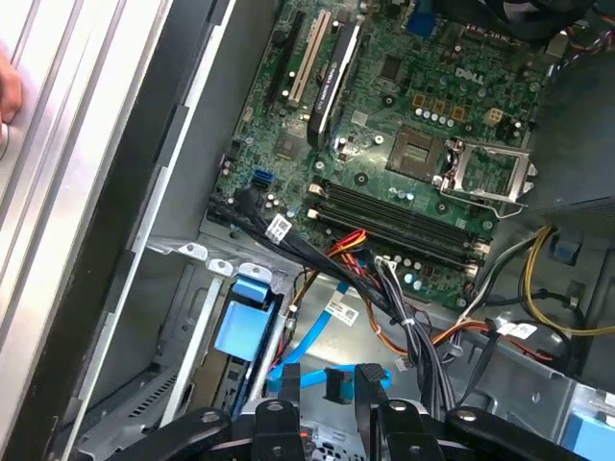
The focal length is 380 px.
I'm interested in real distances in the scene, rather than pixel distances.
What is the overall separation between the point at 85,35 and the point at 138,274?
0.874ft

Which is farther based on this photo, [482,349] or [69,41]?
[69,41]

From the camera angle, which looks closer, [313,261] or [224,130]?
[313,261]

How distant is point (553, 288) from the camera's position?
1.117 ft

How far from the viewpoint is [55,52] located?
36.4cm

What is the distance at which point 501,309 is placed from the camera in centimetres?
33.9

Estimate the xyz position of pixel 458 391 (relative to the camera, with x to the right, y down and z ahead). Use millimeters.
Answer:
(112, 114, 276)

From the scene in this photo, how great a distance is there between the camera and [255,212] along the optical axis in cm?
27.4

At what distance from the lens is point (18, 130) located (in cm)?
36.3

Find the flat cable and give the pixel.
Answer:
(307, 341)

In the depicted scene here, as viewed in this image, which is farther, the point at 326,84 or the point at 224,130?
the point at 224,130

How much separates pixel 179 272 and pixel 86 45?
23.9 centimetres

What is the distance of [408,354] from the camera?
0.885 ft

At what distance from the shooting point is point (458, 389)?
278 mm

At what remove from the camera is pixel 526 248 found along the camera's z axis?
0.32 m

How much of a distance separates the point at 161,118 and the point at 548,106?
32.3cm

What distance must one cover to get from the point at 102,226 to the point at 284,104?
0.685 ft

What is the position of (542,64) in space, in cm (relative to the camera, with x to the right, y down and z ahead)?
(21.2, -15.2, 33.7)
